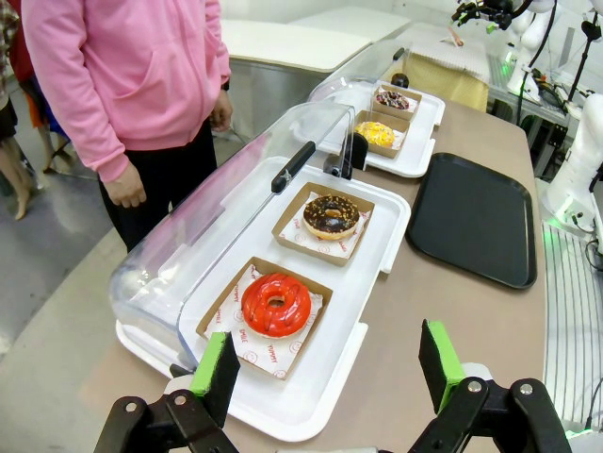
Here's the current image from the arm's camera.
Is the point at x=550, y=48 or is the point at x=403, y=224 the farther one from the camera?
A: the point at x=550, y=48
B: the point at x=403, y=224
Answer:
A
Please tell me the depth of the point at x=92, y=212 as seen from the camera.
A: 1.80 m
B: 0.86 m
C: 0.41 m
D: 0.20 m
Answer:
A
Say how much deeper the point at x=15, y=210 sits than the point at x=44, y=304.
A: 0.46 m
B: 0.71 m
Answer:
A
